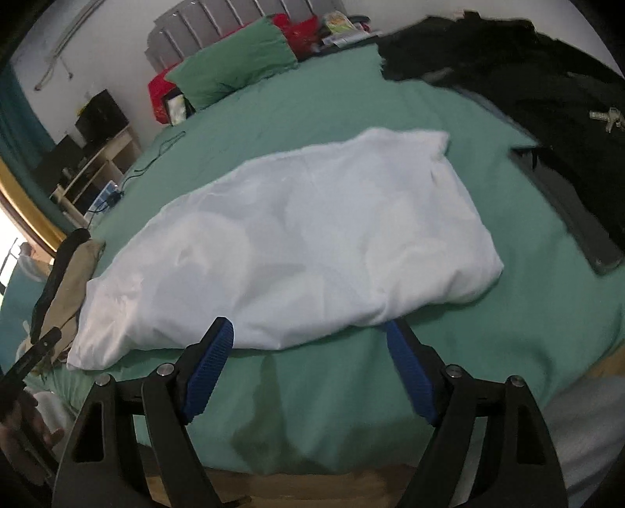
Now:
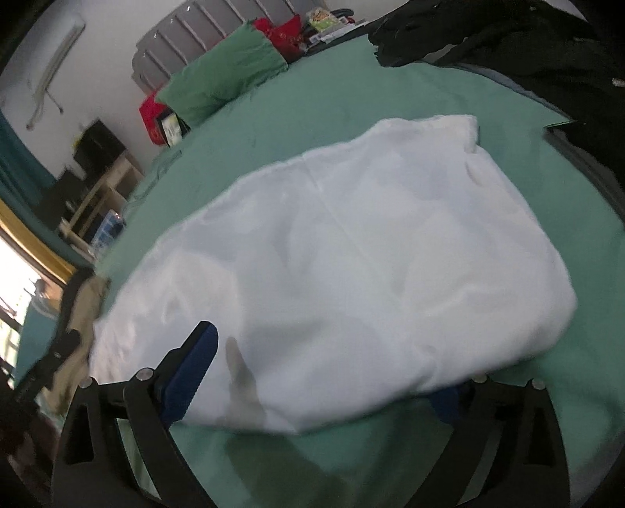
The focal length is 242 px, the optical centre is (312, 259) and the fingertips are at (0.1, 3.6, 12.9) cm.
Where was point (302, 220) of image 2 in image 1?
[296, 198]
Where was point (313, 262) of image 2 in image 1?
[302, 227]
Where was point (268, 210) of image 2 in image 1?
[269, 189]
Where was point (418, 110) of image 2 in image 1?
[404, 122]
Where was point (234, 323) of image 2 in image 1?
[238, 267]
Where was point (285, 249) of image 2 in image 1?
[281, 217]
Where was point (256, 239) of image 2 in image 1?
[257, 209]
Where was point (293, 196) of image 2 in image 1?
[291, 180]
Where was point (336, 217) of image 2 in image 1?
[324, 198]
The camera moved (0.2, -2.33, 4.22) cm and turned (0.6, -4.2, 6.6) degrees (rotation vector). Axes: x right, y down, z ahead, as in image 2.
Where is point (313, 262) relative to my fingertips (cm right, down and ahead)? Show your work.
Same point in image 1: (302, 227)
Lens distortion: small
Corrected for the turn = (302, 227) rotated by (-0.6, 4.2, -6.6) degrees = (316, 230)
Parallax in y = 230 - 262 = -32 px
Pixels from centre = 230 - 259 = -29 px
Depth = (focal length * move down - pixels from centre * move ahead) / parallax = (242 * (-2.33) - (-29) * 4.22) / (-32) = (-563.86 - (-122.38)) / (-32) = -441.48 / (-32) = 13.8 cm
Right of the camera = (x - centre x) * depth / focal length = (313 - 312) * 13.8 / 242 = 0.1 cm
Down from the camera = (y - centre y) * depth / focal length = (262 - 259) * 13.8 / 242 = 0.2 cm
From the fingertips = (right, down, depth) - fingertips = (0.1, 0.2, 13.8) - (0.1, 3.6, 12.9) = (0.0, -3.4, 0.9) cm
If I closed now, would that point be between the fingertips? no
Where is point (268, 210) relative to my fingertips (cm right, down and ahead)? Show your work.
Same point in image 1: (269, 189)
Lens distortion: too large to triangulate
Depth by eye ≈ 18.3 cm
Right of the camera = (x - centre x) * depth / focal length = (268 - 312) * 18.3 / 242 = -3.3 cm
Down from the camera = (y - centre y) * depth / focal length = (210 - 259) * 18.3 / 242 = -3.7 cm
From the fingertips = (right, down, depth) - fingertips = (-3.3, -3.7, 18.3) - (0.1, 3.6, 12.9) = (-3.4, -7.3, 5.4) cm
If I closed now, would that point be between the fingertips? no
